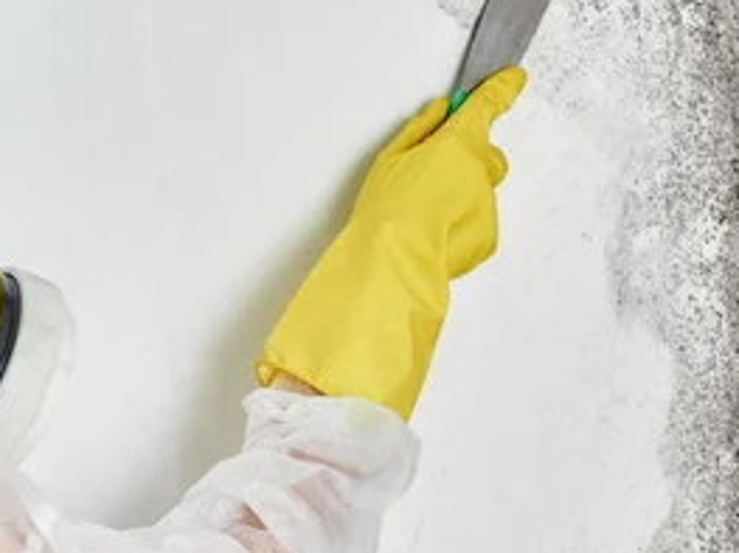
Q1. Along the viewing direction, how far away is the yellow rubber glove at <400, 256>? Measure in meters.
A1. approx. 1.364 m

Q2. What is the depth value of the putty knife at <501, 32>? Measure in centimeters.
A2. approx. 146.6 cm

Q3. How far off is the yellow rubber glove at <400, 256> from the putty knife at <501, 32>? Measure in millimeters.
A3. approx. 193 mm

